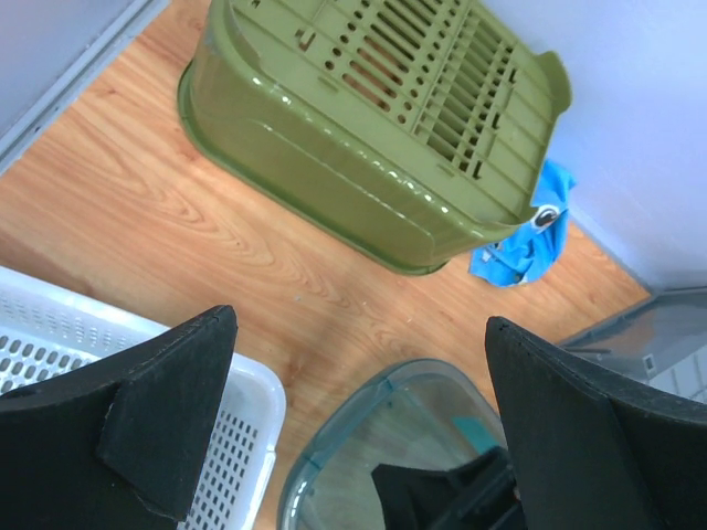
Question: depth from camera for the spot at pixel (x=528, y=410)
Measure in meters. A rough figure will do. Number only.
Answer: 0.11

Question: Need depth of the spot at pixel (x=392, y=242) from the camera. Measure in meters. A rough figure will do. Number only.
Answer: 0.48

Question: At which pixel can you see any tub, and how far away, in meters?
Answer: (x=386, y=431), 0.50 m

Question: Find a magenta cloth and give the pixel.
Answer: not in the image

